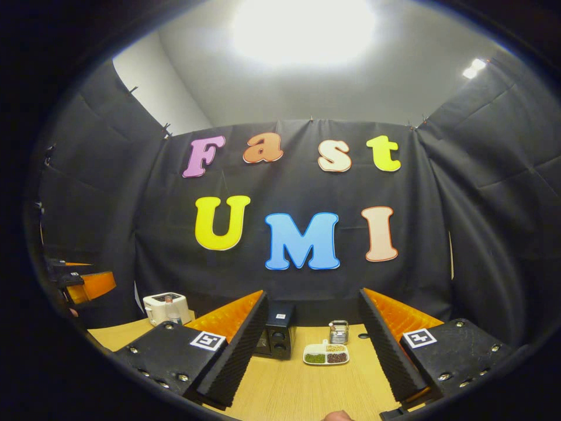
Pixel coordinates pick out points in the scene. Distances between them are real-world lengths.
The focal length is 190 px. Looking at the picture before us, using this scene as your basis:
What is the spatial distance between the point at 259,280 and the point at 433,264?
2.793 ft

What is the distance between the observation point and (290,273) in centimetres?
81.3

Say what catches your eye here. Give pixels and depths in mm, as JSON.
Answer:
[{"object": "food tray", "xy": [325, 354], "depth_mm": 452}]

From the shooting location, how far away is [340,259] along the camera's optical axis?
0.783m

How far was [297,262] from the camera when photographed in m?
0.816

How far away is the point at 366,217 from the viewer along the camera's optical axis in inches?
31.96

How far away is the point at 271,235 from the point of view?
34.46 inches

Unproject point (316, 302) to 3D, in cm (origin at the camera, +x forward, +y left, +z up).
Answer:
(75.6, -14.9, -47.9)

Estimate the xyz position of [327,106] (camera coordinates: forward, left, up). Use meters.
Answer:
(2.061, -0.552, 1.550)

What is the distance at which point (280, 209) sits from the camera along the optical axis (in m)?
0.901

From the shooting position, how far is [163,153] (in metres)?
1.215

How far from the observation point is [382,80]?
1404 mm

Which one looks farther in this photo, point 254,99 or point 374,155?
point 254,99

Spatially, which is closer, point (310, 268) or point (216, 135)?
point (310, 268)

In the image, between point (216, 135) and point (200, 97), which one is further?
point (200, 97)

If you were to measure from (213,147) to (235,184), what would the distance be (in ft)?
1.308

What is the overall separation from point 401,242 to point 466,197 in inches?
16.97

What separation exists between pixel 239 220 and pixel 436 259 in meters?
1.012
